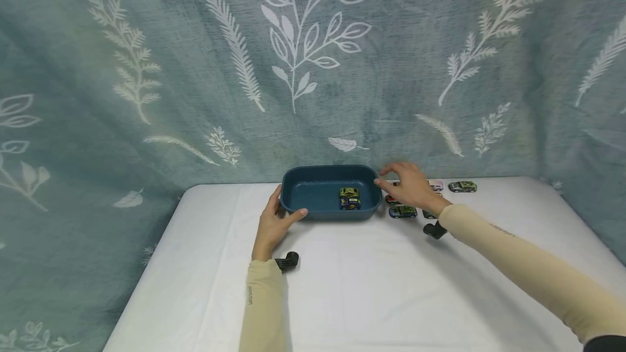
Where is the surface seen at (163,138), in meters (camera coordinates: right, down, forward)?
(-0.358, -0.100, 0.576)

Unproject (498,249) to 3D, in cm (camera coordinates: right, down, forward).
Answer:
(29.0, 12.8, 39.3)

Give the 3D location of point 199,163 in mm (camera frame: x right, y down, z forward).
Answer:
(-316, -37, 672)

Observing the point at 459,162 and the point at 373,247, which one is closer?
the point at 373,247

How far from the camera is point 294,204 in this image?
2.132 ft

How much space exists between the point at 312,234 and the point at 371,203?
0.579 feet

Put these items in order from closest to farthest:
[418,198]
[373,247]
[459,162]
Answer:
[418,198] < [373,247] < [459,162]

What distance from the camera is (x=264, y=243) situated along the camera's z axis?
0.512 m

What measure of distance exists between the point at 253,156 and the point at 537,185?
74.0 cm

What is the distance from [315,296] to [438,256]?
277mm

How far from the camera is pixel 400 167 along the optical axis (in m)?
0.553

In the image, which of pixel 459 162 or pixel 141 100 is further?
pixel 459 162

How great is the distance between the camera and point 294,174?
70.8cm

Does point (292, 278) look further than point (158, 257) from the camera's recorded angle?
No

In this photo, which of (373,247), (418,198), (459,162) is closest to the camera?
(418,198)

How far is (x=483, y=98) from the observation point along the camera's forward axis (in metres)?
0.496

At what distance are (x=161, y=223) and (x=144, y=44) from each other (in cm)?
46.8

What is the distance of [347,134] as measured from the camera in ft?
1.873

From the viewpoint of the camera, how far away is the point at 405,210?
0.600m

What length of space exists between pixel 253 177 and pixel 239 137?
6.81 inches

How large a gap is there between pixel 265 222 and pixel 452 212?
0.368 meters

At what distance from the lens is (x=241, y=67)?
0.442 m

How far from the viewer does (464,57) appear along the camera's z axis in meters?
0.423
